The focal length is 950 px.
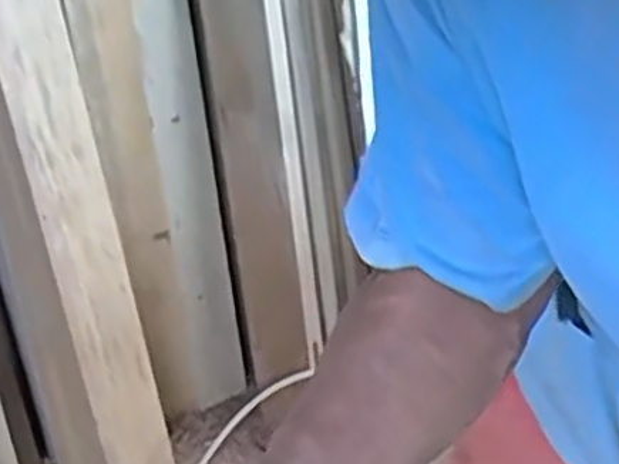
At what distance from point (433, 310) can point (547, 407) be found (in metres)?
0.185

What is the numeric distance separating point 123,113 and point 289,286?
1.159 ft

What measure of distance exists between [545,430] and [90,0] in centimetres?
97.5

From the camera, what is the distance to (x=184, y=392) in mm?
1527

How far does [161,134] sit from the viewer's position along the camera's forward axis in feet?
4.790

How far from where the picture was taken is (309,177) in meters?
1.410

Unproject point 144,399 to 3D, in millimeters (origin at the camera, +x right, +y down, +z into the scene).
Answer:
(-252, 256, 1438)

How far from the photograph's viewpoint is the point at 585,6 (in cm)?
29.4

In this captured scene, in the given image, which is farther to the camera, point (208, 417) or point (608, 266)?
point (208, 417)

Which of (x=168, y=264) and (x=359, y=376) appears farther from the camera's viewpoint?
(x=168, y=264)

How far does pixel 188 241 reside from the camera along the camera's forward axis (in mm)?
1530

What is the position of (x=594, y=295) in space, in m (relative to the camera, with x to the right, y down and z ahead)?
(0.117, 0.027, 0.408)

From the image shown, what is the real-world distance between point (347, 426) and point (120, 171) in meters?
1.034

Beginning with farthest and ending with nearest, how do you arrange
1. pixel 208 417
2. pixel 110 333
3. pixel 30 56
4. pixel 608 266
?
pixel 208 417 > pixel 110 333 > pixel 30 56 > pixel 608 266

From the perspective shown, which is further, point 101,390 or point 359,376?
point 101,390

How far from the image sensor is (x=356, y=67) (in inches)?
53.60

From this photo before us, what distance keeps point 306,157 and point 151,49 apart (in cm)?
28.8

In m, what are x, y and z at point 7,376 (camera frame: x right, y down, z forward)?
(-0.462, 0.221, 1.420)

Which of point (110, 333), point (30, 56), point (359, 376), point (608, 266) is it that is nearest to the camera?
point (608, 266)

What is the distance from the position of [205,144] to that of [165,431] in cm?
46.2

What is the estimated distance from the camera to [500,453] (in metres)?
0.623

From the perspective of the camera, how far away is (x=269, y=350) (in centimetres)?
141.2

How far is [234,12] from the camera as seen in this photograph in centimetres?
131.9
